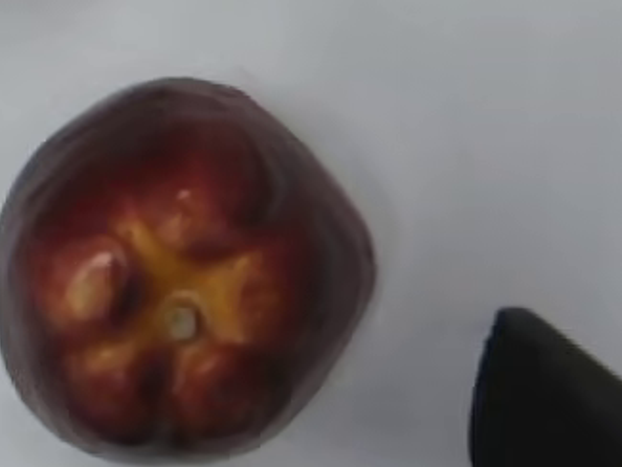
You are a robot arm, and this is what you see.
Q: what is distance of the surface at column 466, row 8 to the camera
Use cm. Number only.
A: 19.5
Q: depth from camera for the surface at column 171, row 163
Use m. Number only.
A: 0.130
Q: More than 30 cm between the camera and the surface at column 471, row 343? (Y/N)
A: N
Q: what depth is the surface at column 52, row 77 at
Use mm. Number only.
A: 192
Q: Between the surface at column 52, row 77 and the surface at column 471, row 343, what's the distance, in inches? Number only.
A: 4.2
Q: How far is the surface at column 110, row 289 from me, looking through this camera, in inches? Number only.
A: 5.0
